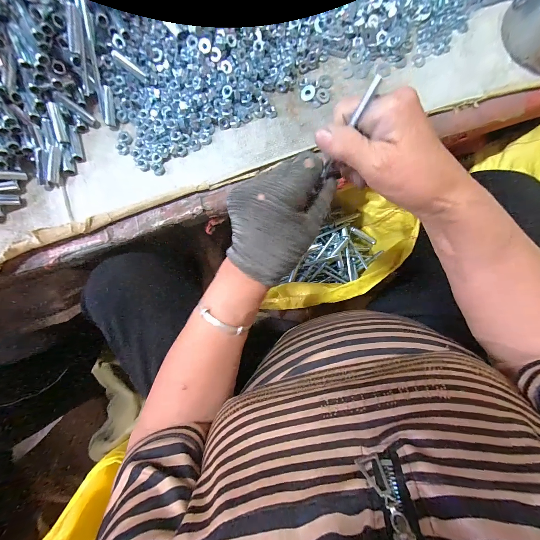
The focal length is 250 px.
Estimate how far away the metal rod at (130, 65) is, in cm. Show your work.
Edge pixels: (111, 51), (146, 79)
Physical size: about 5.3 cm
Apparent size = sqrt((146 - 111)^2 + (79 - 51)^2) = 45 px
Depth = focal length * physical size / apparent size = 250 * 5.3 / 45 = 29.4 cm
